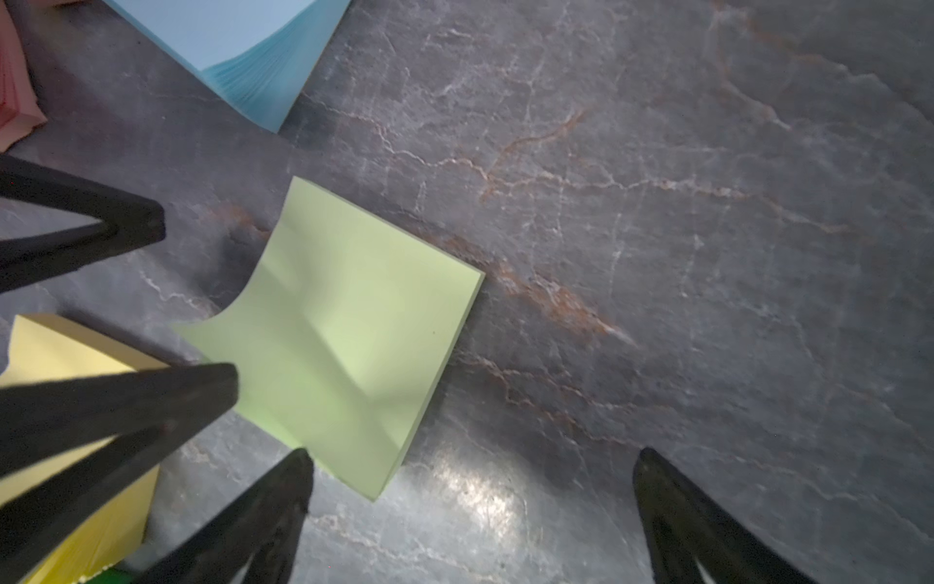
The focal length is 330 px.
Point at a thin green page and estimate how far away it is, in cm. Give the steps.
Pixel: (338, 329)
Edge pixels: (254, 273), (433, 390)
Apparent span = sqrt((433 - 254)**2 + (390 - 273)**2) = 214 px
Real span ~ 7.8 cm
Depth = focal length * real span / apparent span = 330 * 7.8 / 214 = 12.0 cm
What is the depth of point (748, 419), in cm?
10.2
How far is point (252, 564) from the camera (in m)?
0.079
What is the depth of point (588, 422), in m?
0.110
